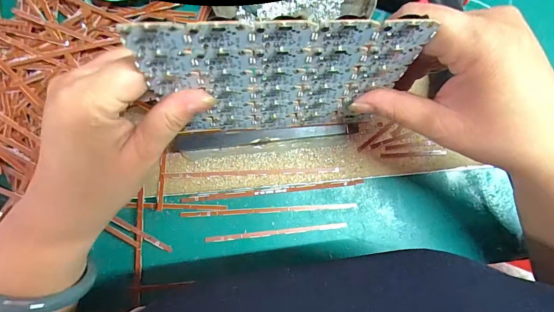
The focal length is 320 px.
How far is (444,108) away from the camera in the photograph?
17.7cm

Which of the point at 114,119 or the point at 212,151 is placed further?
the point at 212,151

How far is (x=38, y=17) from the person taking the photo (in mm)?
251

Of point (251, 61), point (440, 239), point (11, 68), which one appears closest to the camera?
point (251, 61)

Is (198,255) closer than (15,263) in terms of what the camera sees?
No

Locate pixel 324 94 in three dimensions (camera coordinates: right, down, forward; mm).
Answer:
(31, -40, 208)

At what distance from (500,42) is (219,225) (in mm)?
222

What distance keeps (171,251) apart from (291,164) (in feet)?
0.40

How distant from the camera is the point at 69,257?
193 millimetres

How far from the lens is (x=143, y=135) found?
0.19m

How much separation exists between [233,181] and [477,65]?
0.18 metres

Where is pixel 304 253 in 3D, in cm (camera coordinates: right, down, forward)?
(2.3, 8.2, 27.1)

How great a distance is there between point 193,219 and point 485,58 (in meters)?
0.23

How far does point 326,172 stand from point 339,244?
63 mm

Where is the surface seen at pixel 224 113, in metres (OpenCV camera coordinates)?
(-0.036, -0.029, 0.222)

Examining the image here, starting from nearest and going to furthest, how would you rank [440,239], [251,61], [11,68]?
1. [251,61]
2. [11,68]
3. [440,239]

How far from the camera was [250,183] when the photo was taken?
0.860 ft

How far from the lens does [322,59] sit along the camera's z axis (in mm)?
172

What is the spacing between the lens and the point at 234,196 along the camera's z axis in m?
0.27

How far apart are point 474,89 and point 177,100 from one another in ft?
0.52

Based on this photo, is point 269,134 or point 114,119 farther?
point 269,134

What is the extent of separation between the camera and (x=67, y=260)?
0.633 feet

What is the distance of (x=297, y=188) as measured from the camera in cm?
27.3
